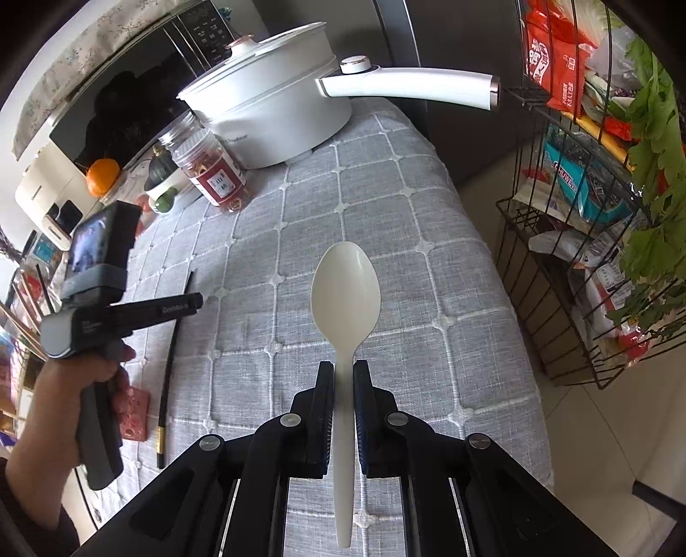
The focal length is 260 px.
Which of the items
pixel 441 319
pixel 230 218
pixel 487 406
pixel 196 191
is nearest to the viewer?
pixel 487 406

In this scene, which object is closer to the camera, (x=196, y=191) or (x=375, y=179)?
(x=375, y=179)

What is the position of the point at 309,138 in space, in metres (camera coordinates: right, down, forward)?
(-0.048, -0.218, 0.302)

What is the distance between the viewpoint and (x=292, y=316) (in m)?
0.230

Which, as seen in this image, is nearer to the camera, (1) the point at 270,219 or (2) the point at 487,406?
(2) the point at 487,406

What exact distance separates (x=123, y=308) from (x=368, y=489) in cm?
21.0

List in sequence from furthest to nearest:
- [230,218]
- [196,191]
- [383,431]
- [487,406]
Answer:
[196,191] > [230,218] > [487,406] > [383,431]

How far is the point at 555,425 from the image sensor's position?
324 mm

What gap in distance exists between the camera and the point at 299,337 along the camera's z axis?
21.9 cm

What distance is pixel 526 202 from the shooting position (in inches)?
10.06

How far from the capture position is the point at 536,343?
367 millimetres

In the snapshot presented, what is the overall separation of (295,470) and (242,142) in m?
0.360

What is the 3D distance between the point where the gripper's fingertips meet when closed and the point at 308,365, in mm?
83

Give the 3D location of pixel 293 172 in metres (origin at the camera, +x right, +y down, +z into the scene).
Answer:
(-0.070, -0.173, 0.320)

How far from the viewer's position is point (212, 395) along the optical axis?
21.8 cm

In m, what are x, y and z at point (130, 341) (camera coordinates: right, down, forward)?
(-0.321, 0.059, 0.295)

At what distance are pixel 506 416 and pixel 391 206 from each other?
0.689 ft

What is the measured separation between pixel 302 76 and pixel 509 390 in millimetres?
374

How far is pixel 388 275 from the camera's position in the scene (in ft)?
0.713

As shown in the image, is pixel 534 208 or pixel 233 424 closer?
pixel 233 424

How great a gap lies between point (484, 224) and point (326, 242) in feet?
1.494

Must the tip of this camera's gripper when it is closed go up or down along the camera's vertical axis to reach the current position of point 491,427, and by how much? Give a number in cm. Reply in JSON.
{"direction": "down", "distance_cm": 4.7}

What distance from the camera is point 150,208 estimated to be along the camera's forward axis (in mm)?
427

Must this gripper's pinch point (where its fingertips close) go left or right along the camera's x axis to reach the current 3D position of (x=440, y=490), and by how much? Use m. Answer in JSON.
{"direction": "right", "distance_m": 0.022}

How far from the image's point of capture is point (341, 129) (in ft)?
1.095

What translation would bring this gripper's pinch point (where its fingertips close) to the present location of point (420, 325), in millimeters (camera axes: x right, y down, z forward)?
(55, -19, 62)

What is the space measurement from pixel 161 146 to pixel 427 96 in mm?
423
